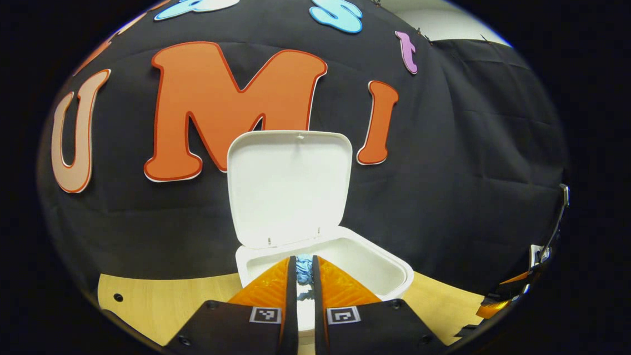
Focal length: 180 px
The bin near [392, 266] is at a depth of 21 cm.
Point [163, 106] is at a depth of 20 cm.
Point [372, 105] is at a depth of 45 cm.
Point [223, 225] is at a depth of 36 cm.
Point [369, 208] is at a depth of 55 cm.
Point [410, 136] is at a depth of 58 cm.
